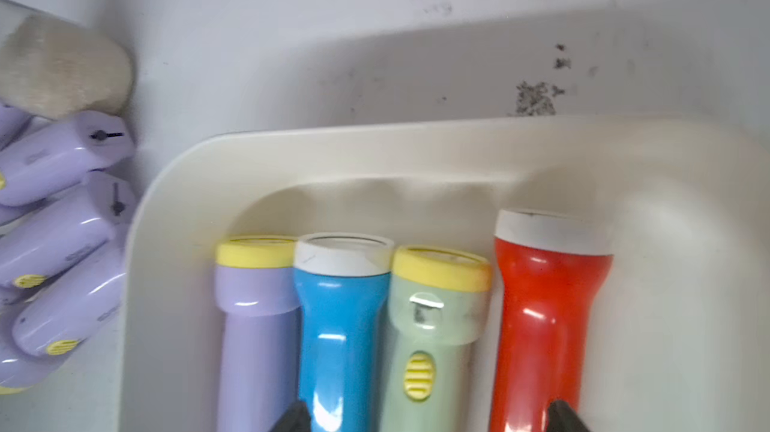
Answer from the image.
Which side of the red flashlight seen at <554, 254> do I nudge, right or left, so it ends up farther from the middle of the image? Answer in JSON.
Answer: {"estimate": "left"}
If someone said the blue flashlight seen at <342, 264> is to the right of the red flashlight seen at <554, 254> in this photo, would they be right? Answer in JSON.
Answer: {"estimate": "no"}
